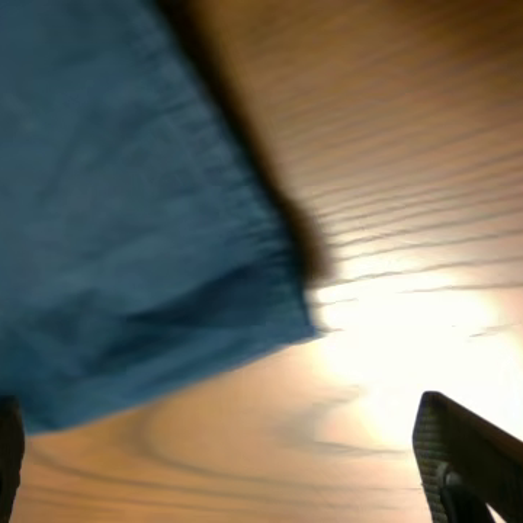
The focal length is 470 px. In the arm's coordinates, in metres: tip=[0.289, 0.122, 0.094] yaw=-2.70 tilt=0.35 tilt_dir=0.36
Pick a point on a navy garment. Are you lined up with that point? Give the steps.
Navy garment: at (23, 246)
Going straight down, the gripper lands at: (307, 250)
Offset right in the image ~ -0.142 m
Offset up in the image ~ -0.018 m
Image right, in the arm's axes = (cos(yaw), sin(yaw)) = (cos(-2.70), sin(-2.70)) = (-0.904, -0.427)
Image up, in the arm's axes = (-sin(yaw), cos(yaw)) = (0.427, -0.904)
Move = offset right * image right + offset up * image up = -0.142 * (-0.904, -0.427) + (-0.018) * (0.427, -0.904) = (0.121, 0.077) m
Goal = tip + move = (0.289, 0.122) + (0.121, 0.077) = (0.410, 0.199) m
Distance to move = sqrt(0.121**2 + 0.077**2) = 0.143 m
Lined up (within 0.02 m)? 0.143 >= 0.02, so no
